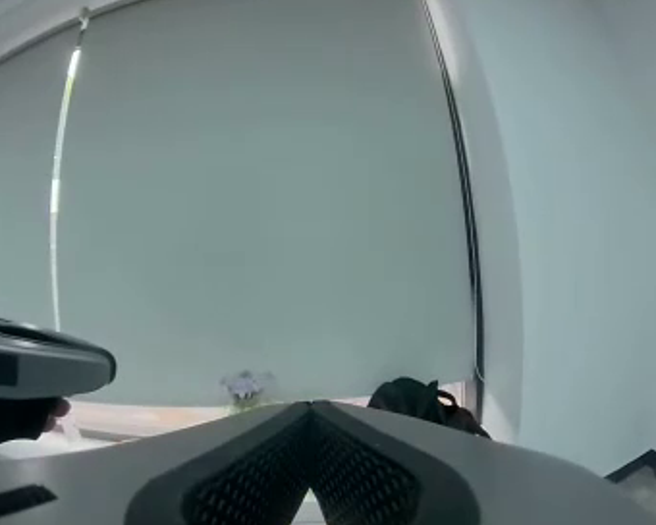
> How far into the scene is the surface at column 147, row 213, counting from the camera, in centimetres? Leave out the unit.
99.8
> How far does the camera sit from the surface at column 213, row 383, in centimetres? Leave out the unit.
100.9
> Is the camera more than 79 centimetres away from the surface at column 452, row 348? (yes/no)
Yes
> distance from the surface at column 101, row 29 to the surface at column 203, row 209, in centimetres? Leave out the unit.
117.8
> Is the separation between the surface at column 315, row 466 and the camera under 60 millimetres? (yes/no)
No
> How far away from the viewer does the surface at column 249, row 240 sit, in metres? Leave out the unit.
1.024
